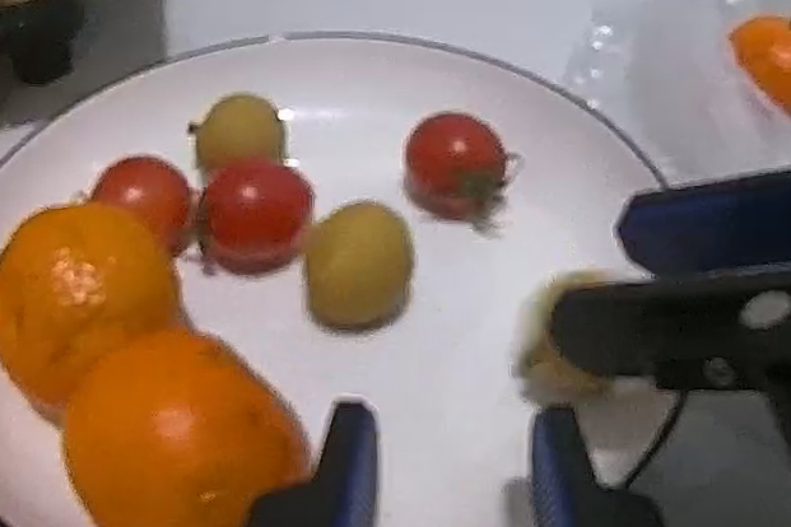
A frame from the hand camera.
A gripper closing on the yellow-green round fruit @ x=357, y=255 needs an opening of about 2.5 cm.
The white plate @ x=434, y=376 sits 17.3 cm from the camera.
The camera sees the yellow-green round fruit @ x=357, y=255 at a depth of 17.1 cm.
